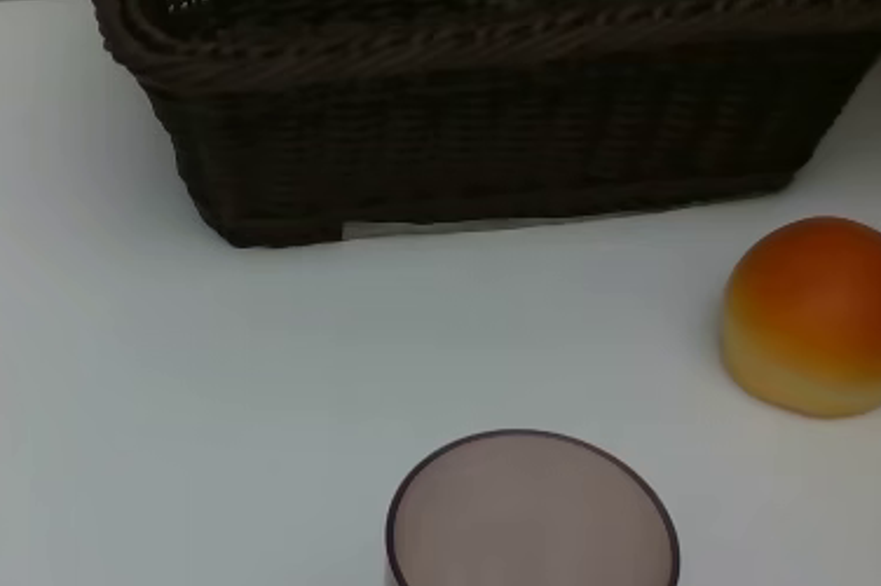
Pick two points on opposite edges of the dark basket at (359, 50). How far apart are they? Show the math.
Real span ≈ 25.3 cm
Opposite edges: (118, 60), (872, 60)
Span in the image = 872 - 118 = 754 px
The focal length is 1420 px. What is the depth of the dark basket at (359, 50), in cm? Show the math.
Depth = focal length × real span / span in the image = 1420 × 25.3 / 754 = 47.6 cm
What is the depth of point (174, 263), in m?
0.534
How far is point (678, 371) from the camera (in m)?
0.498
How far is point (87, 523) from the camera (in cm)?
45.6
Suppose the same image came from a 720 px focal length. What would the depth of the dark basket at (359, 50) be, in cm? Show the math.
Depth = focal length × real span / span in the image = 720 × 25.3 / 754 = 24.2 cm
